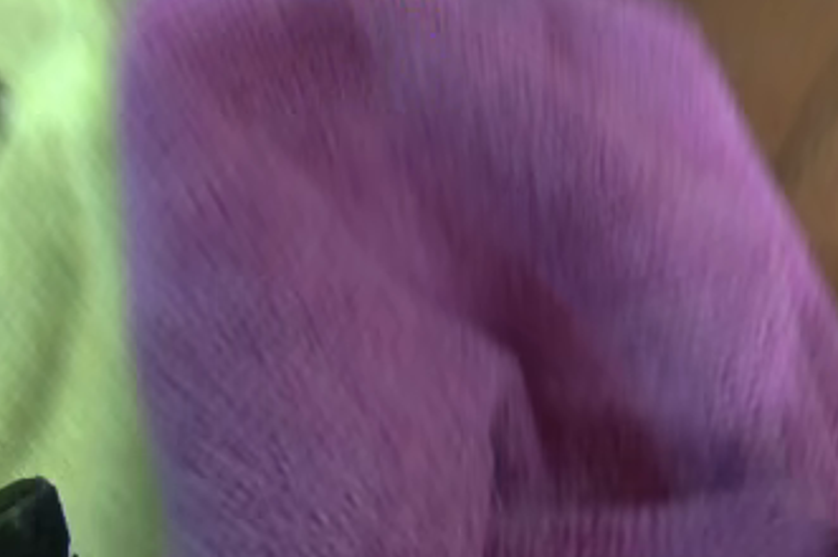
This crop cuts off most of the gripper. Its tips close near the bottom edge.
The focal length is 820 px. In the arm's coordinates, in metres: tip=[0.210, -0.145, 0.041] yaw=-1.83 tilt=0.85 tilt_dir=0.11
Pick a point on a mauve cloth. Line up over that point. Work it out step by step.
Mauve cloth: pixel (520, 431)
Where the gripper would land: (451, 543)
Offset right in the picture ≈ 0.007 m
Offset up in the picture ≈ 0.013 m
Picture right, in the arm's axes = (cos(yaw), sin(yaw)) = (cos(-1.83), sin(-1.83)) = (-0.256, -0.967)
Picture up, in the arm's axes = (-sin(yaw), cos(yaw)) = (0.967, -0.256)
Move = offset right × picture right + offset up × picture up = 0.007 × (-0.256, -0.967) + 0.013 × (0.967, -0.256) = (0.011, -0.010) m
New position = tip + move = (0.210, -0.145) + (0.011, -0.010) = (0.221, -0.155) m
Length of the move = √(0.011² + (-0.010)²) = 0.015 m
Lined up to begin with (within 0.02 m)? 0.015 < 0.02, so yes
